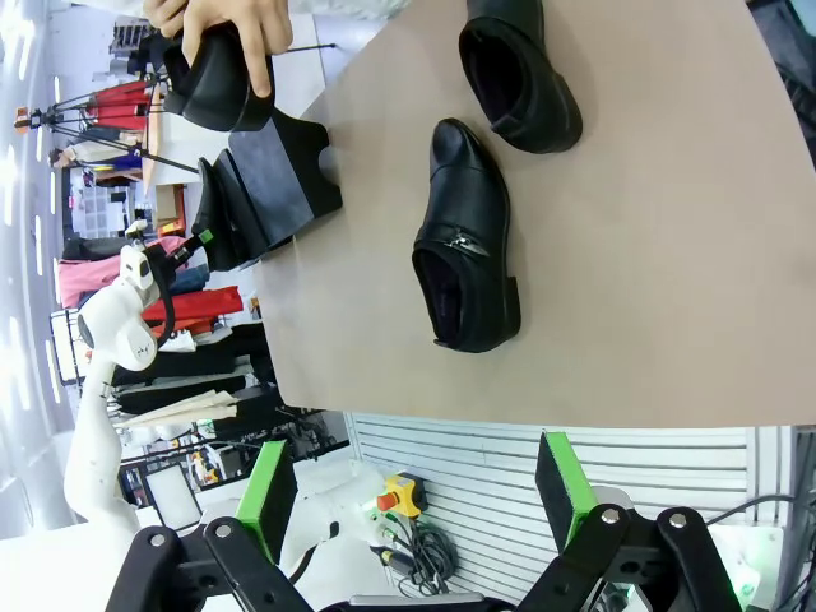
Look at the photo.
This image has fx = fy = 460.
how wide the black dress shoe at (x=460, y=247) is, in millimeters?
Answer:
103
